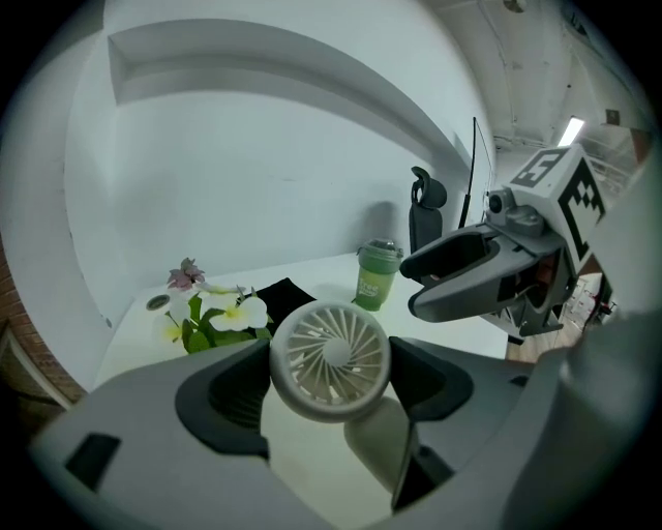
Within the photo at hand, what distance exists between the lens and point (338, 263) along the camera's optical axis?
57.0 cm

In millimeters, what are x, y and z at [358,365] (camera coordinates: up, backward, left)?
(-64, -85, -18)

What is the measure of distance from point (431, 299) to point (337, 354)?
0.231 feet

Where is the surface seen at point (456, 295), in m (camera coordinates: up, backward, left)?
(-0.020, -0.080, -0.078)

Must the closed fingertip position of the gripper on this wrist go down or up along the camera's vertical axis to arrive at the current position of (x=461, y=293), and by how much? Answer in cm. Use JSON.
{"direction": "up", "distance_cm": 3.5}

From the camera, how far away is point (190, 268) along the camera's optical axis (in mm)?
291

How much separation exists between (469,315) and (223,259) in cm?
59.3

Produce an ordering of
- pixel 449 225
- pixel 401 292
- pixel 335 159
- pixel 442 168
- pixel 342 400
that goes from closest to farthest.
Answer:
pixel 342 400
pixel 401 292
pixel 335 159
pixel 442 168
pixel 449 225

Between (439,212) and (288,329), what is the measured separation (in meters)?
0.983

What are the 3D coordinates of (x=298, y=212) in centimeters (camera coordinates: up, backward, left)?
(18.5, -55.6, 11.6)

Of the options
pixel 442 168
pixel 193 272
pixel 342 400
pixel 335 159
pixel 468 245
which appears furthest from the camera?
pixel 442 168

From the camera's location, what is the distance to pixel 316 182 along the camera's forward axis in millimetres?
547

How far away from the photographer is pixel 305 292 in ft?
1.191

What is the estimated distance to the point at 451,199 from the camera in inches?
50.25

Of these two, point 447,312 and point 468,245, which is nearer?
point 447,312

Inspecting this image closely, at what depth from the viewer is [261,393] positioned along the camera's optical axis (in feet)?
0.267

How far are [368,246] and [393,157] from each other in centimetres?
71.3

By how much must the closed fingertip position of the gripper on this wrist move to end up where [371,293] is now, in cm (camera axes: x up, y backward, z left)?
(-1.0, -20.3, -7.9)

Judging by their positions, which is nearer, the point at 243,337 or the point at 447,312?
the point at 447,312

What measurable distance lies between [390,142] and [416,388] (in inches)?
37.10

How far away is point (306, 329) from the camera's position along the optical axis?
9.5 centimetres

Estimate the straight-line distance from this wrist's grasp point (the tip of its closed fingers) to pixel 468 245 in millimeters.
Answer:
155

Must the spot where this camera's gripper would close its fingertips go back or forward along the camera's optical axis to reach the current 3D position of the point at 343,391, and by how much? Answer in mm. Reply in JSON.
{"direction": "back", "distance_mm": 34}

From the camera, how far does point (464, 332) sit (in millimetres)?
261

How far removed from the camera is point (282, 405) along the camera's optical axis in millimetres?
148

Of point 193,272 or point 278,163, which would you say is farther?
point 278,163

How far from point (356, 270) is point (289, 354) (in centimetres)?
45.1
